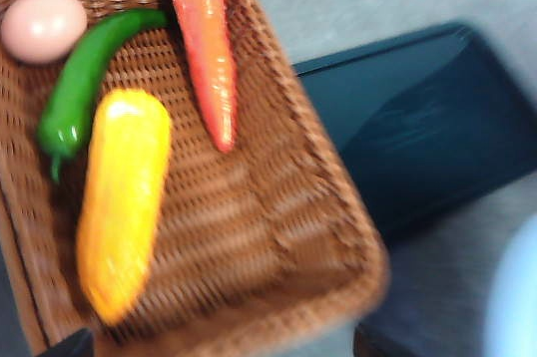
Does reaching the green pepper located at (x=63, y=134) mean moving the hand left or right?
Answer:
left
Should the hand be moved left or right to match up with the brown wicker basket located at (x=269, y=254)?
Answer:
right
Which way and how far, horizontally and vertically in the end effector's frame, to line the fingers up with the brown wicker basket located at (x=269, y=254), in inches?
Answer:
right by 1.2, down by 2.1
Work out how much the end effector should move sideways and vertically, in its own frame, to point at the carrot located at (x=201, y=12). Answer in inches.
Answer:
left by 0.7, up by 4.0
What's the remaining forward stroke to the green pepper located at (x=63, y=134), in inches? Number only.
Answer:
7.0
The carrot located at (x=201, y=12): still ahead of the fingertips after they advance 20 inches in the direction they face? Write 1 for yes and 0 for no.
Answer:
0
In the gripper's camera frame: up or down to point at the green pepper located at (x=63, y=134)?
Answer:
up
